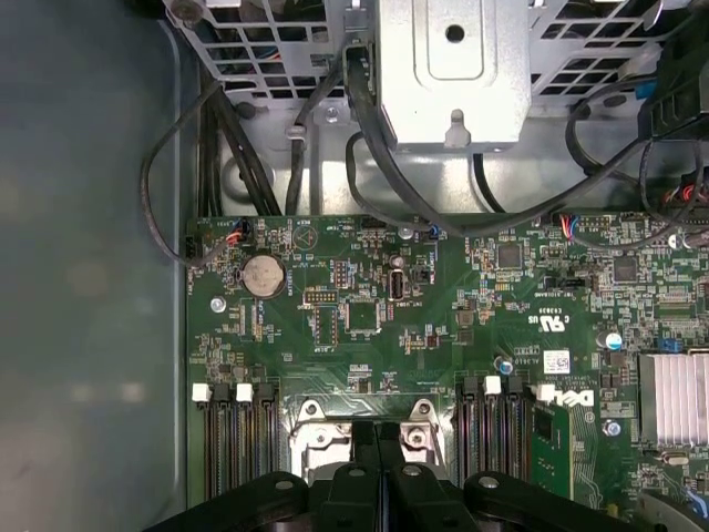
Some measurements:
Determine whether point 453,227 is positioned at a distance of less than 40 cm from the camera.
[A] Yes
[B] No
[A]

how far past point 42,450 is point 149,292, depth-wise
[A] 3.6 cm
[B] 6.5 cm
[B]

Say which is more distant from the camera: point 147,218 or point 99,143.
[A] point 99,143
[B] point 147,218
[B]

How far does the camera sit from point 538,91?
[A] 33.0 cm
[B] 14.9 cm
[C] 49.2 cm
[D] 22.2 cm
[D]

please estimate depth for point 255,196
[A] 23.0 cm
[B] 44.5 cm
[A]

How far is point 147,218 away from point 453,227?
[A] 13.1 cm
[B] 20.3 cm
[A]

